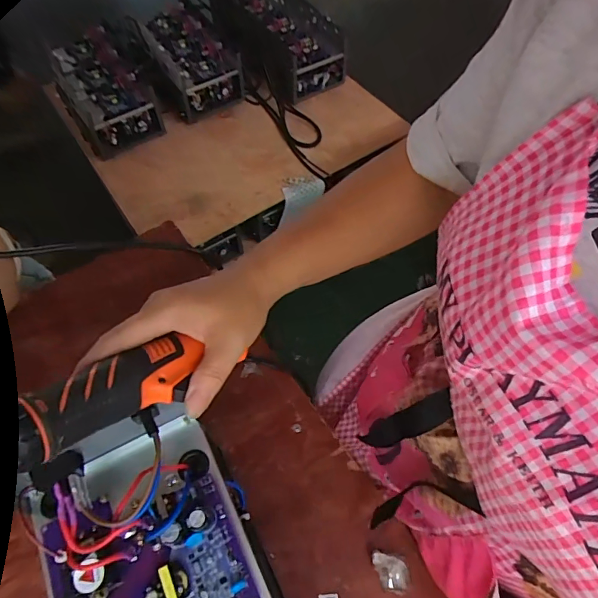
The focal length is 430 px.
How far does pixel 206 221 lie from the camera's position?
1291 mm

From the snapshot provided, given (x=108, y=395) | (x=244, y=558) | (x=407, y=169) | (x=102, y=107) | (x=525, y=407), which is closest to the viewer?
(x=525, y=407)

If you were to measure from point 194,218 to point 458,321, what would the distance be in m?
1.148

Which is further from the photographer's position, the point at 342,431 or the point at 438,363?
the point at 342,431

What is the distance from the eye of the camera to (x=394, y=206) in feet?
1.250

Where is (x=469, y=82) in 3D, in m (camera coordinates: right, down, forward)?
(0.125, -0.158, 0.314)

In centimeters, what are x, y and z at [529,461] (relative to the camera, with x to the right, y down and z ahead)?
(11.1, 7.8, 20.7)

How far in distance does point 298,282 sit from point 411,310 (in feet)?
0.672

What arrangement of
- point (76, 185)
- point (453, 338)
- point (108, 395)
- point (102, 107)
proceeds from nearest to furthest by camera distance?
point (453, 338) → point (108, 395) → point (102, 107) → point (76, 185)

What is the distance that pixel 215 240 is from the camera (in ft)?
4.187

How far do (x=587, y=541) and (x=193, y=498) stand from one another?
0.267 metres

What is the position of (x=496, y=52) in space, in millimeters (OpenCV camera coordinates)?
(130, -162, 281)

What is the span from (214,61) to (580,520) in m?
1.474

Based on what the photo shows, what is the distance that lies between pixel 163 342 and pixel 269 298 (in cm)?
8.9

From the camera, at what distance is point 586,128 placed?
19.2 cm

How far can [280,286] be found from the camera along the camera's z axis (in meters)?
0.361

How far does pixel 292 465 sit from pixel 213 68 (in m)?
1.273

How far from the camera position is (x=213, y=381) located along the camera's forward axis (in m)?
0.299

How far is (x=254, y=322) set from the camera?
0.331 meters

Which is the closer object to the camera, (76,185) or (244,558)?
(244,558)

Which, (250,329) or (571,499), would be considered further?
(250,329)

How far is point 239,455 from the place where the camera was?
0.491 m

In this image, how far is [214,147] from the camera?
136.0cm
